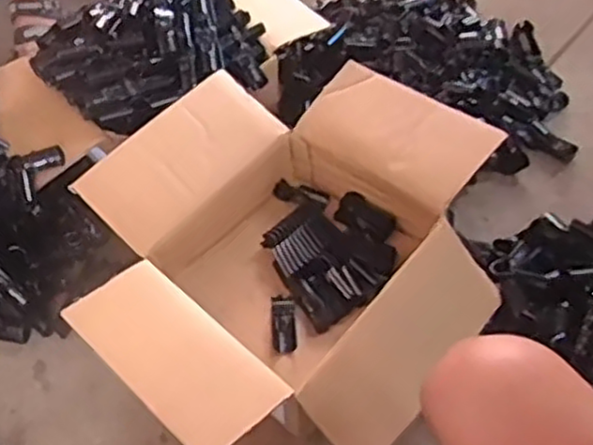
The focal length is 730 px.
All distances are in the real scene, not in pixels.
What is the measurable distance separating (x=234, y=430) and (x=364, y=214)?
39.7cm

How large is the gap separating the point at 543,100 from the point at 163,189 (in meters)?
0.699

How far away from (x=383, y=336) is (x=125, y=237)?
0.351m

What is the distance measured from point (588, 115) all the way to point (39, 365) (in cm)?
98.6

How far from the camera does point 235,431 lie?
77.1 cm

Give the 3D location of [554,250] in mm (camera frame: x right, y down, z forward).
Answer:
(349, 38, 1047)

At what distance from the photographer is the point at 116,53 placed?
41.37 inches

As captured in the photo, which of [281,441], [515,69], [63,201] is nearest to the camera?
[281,441]

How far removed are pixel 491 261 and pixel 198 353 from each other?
45.5cm

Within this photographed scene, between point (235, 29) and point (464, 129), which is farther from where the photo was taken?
point (235, 29)

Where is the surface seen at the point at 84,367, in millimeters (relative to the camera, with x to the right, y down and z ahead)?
(-284, 195, 953)

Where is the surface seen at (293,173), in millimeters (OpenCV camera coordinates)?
(-6, -75, 1117)

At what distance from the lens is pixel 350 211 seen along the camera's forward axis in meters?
1.057

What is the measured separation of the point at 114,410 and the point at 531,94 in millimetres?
862

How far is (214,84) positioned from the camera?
1.032 meters

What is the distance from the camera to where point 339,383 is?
841 millimetres

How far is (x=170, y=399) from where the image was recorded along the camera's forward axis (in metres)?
0.776

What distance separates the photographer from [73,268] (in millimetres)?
1018

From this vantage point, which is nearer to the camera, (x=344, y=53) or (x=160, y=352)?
(x=160, y=352)

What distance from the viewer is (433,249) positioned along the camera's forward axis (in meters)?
0.935

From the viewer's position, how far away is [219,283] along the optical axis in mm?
1045

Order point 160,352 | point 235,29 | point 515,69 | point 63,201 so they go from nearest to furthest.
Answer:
point 160,352
point 63,201
point 235,29
point 515,69

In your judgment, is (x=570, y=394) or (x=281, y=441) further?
(x=281, y=441)
